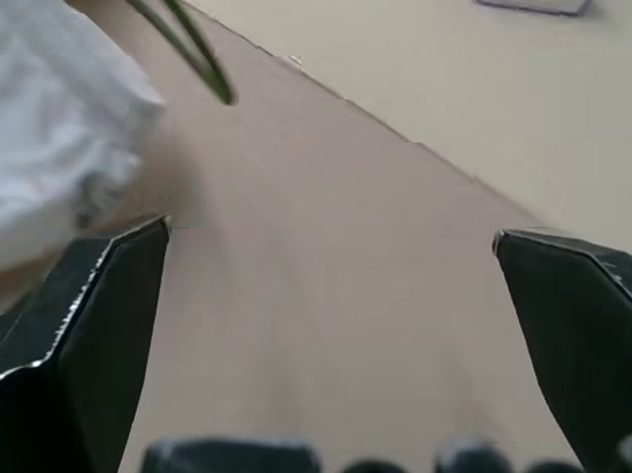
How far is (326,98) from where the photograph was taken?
1.093 ft

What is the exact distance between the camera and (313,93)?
335 millimetres

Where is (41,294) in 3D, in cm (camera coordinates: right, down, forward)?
(-3.3, 0.7, 6.4)

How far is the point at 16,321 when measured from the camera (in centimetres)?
6.0

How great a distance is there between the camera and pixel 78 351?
0.195ft

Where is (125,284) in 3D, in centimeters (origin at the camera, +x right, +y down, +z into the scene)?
(-2.7, 0.7, 7.4)

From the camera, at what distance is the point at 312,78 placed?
13.51 inches

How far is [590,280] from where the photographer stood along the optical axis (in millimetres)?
74

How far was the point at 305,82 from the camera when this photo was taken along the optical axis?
340mm

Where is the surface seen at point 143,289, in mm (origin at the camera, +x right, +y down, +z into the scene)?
(-27, 8, 83)

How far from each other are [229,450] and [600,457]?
0.165ft

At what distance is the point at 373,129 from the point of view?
32.1cm

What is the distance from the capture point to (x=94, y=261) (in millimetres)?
69

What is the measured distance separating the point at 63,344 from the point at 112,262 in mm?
15

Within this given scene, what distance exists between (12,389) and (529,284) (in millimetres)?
78
